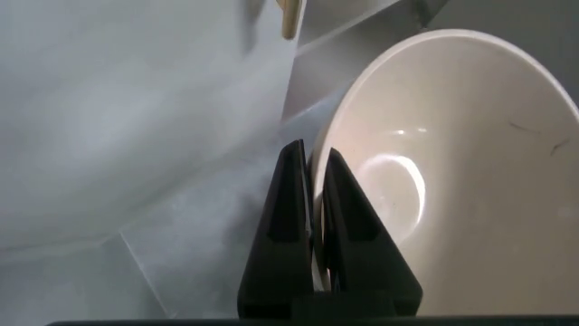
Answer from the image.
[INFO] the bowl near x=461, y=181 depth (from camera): 17.8 cm
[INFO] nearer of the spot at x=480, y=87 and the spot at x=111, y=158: the spot at x=480, y=87
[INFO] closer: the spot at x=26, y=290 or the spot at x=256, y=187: the spot at x=26, y=290
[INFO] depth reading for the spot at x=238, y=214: 75.3 cm
